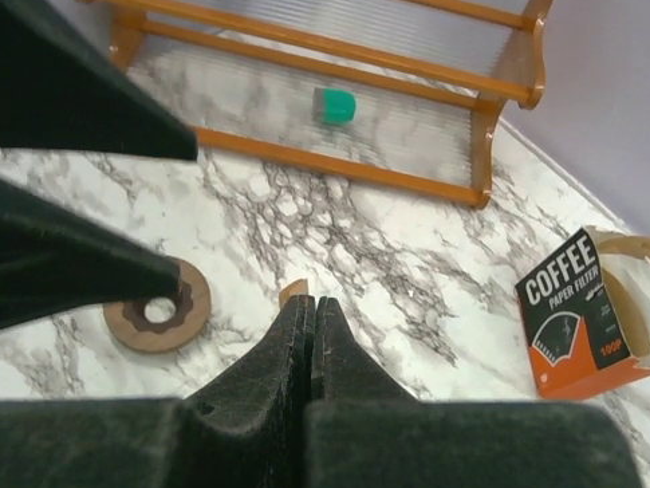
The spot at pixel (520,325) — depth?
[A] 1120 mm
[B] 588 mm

[B] 588 mm

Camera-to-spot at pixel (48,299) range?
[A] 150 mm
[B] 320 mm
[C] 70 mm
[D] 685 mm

[A] 150 mm

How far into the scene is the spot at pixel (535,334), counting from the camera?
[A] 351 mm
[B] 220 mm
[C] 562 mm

[C] 562 mm

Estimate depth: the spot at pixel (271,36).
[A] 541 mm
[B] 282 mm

[A] 541 mm

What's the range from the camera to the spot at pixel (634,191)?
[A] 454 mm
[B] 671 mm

[B] 671 mm

